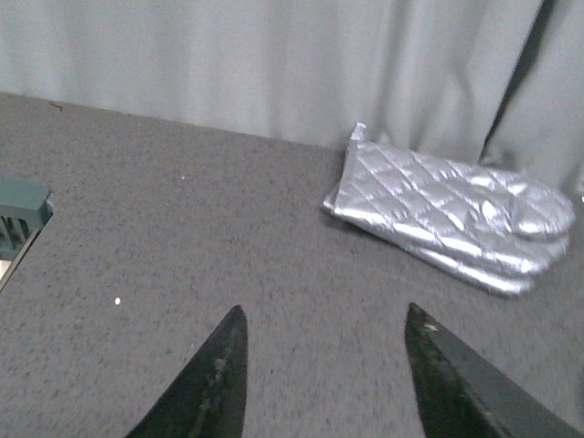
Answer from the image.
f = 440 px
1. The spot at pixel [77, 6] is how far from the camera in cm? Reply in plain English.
The depth of the spot at pixel [77, 6] is 48.0 centimeters.
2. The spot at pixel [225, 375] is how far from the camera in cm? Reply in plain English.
The depth of the spot at pixel [225, 375] is 7.8 centimeters.
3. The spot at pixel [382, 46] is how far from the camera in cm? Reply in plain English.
The depth of the spot at pixel [382, 46] is 49.9 centimeters.
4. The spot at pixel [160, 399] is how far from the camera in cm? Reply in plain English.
The depth of the spot at pixel [160, 399] is 6.8 centimeters.
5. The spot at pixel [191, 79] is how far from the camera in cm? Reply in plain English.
The depth of the spot at pixel [191, 79] is 52.8 centimeters.
